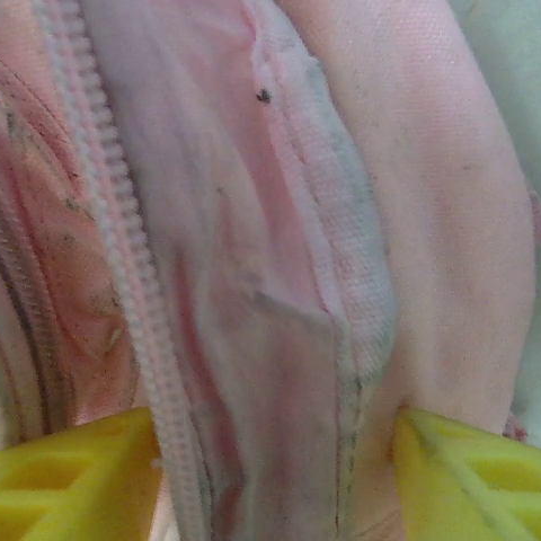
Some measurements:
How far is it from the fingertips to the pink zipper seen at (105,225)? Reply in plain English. Something like 5.6cm.
